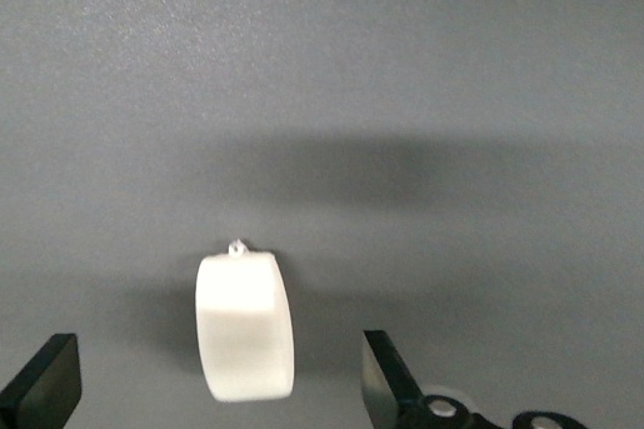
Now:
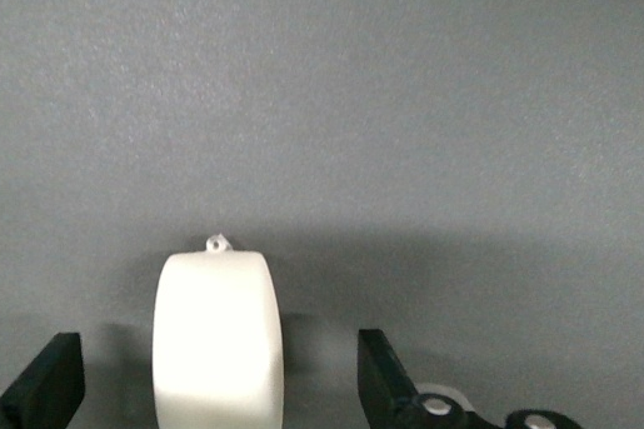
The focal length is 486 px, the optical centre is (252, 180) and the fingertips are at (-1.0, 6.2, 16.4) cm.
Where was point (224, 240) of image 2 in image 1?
[242, 245]
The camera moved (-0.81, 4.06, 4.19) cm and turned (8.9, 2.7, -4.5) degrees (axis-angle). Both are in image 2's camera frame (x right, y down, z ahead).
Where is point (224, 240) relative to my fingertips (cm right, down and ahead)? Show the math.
In image 1: (242, 245)
Lens distortion: small
Without the rotation = (242, 245) rotated by (-8.9, -2.7, 4.5) degrees = (210, 322)
Parallax in y = 322 - 240 = 82 px
Pixels from centre = 322 - 180 = 142 px
Depth = (focal length × move down - pixels from centre × move ahead) / parallax = (486 × 4.06 - 142 × 4.19) / 82 = (1973.16 - 594.98) / 82 = 1378.18 / 82 = 16.8 cm
Right of the camera = (x - centre x) × depth / focal length = (224 - 252) × 16.8 / 486 = -1.0 cm
Down from the camera = (y - centre y) × depth / focal length = (240 - 180) × 16.8 / 486 = 2.1 cm
From the fingertips = (right, down, depth) - fingertips = (-1.0, 2.1, 16.8) - (-1.0, 6.2, 16.4) = (0.0, -4.1, 0.4) cm
Between the fingers? no
